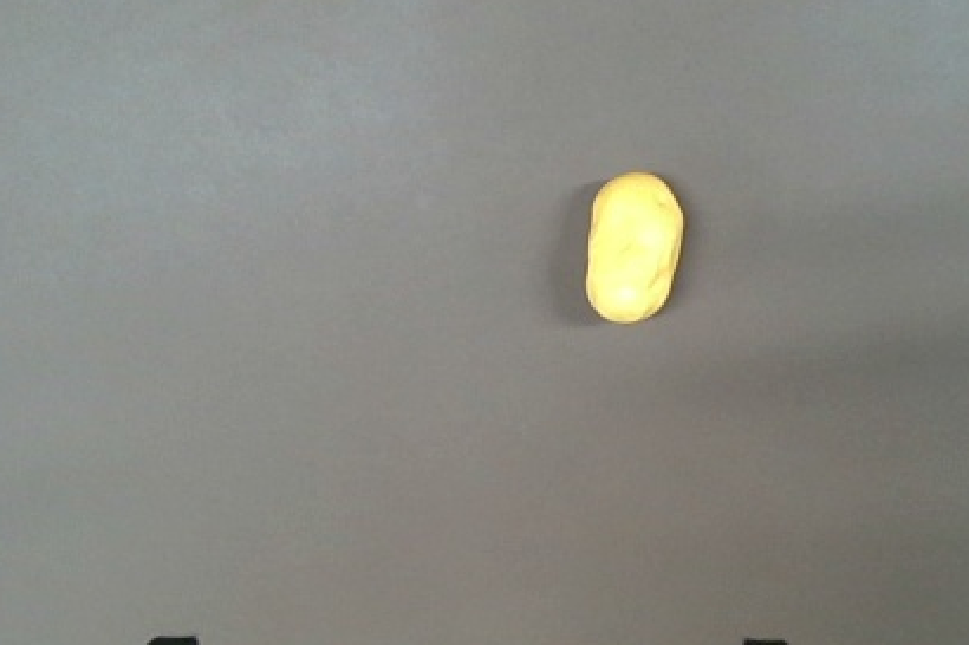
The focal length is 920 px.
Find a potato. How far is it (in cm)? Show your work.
Pixel: (634, 246)
Opposite edges: (629, 322), (640, 174)
Size in the image = sqrt((640 - 629)^2 + (322 - 174)^2) = 148 px
True size ≈ 9.1 cm
Distance = focal length * true size / size in the image = 920 * 9.1 / 148 = 56.6 cm
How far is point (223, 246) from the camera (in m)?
0.618
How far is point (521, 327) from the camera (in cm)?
62.0
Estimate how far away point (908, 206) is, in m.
0.593
